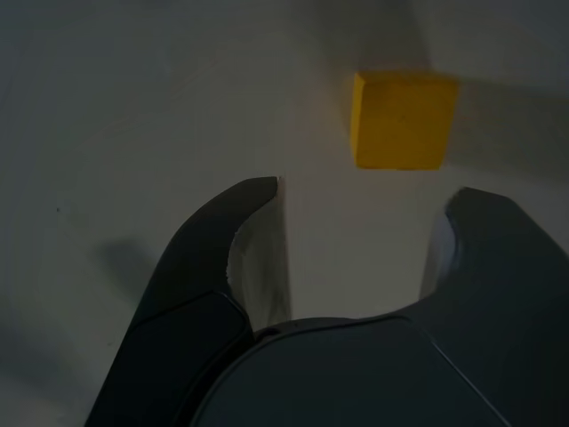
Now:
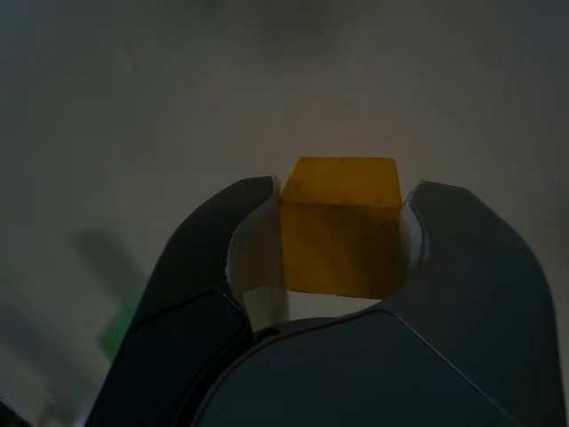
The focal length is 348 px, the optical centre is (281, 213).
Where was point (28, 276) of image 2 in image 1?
[41, 304]
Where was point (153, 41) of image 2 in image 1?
[194, 51]
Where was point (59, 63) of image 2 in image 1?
[89, 78]
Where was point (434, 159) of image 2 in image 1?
[470, 151]
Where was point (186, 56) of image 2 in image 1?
[229, 65]
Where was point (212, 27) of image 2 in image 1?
[257, 35]
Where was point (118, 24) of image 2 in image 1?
[157, 36]
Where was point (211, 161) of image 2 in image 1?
[251, 168]
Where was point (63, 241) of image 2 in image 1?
[84, 263]
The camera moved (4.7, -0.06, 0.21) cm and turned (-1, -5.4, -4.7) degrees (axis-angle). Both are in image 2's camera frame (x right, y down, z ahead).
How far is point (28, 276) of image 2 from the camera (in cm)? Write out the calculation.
In image 1: (41, 304)
Lens distortion: small
With the camera's turn undone = (41, 304) rotated by (1, 5.4, 4.7) degrees = (81, 275)
Disparity in x = 81 - 28 = 53 px
Pixels from centre = 81 - 281 = -200 px
Depth = (focal length * move right - pixels from centre * move ahead) / disparity = (348 * 4.7 - (-200) * 0.21) / 53 = (1635.6 - (-42)) / 53 = 1677.6 / 53 = 31.7 cm
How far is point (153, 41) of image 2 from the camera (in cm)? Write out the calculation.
In image 1: (194, 51)
Lens distortion: small
With the camera's turn undone = (194, 51) rotated by (1, 5.4, 4.7) degrees = (241, 41)
Disparity in x = 241 - 153 = 88 px
Pixels from centre = 241 - 281 = -40 px
Depth = (focal length * move right - pixels from centre * move ahead) / disparity = (348 * 4.7 - (-40) * 0.21) / 88 = (1635.6 - (-8.4)) / 88 = 1644 / 88 = 18.7 cm
